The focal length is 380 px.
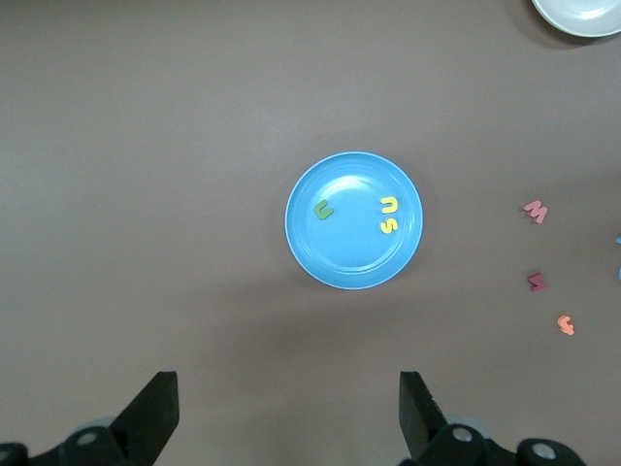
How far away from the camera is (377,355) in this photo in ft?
1.931

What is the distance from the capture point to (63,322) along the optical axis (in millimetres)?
573

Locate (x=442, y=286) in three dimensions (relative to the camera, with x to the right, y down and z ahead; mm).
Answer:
(199, 76, 576)

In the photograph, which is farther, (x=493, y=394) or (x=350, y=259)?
(x=493, y=394)

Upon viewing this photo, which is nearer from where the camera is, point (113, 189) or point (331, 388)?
point (113, 189)

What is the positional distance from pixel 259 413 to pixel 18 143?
1.770ft

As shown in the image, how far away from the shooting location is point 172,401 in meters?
0.145

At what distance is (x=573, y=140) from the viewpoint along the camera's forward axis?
55.0 centimetres

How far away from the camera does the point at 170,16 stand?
518mm

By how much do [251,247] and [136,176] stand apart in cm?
19.7

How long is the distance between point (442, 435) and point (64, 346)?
64.4 cm

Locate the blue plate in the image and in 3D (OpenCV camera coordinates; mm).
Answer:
(354, 258), at (61, 32, 562)

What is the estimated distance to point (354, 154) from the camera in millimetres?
525

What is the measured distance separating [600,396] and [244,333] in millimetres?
582

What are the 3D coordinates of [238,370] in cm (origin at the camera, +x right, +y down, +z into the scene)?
(-11.8, 20.8, 58.7)

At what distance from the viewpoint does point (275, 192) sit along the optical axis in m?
0.554

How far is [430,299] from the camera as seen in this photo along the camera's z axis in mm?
579

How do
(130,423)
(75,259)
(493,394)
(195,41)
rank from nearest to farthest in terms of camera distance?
(130,423)
(195,41)
(75,259)
(493,394)
